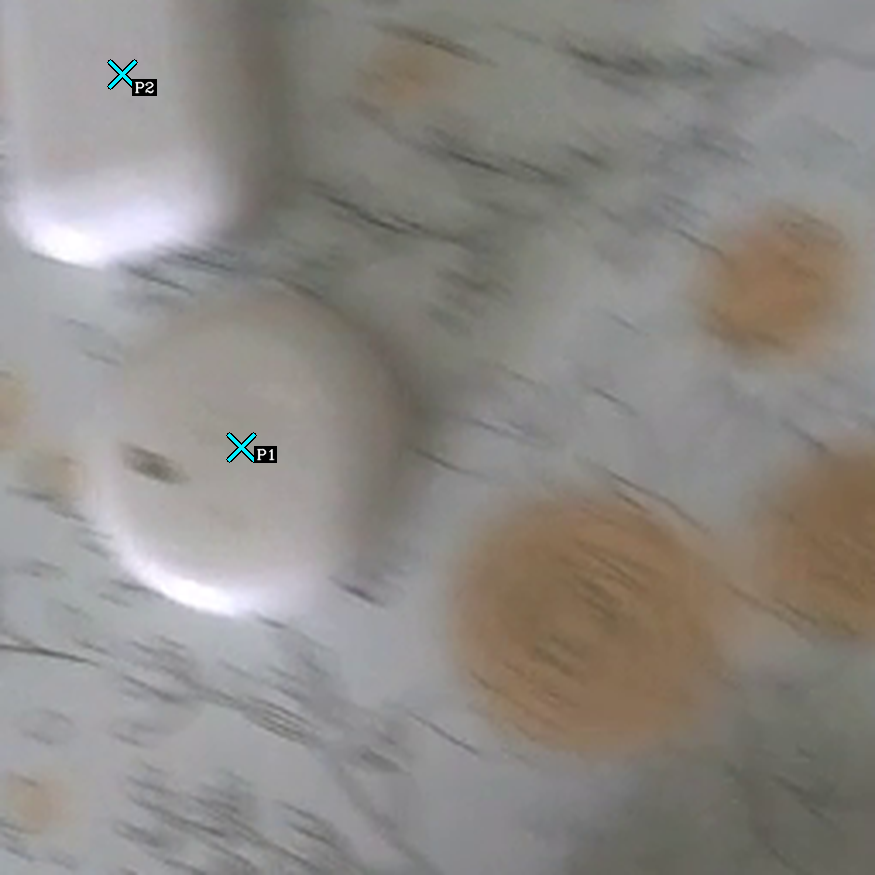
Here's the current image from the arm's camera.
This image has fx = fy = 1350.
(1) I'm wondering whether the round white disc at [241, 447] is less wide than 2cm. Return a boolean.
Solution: false
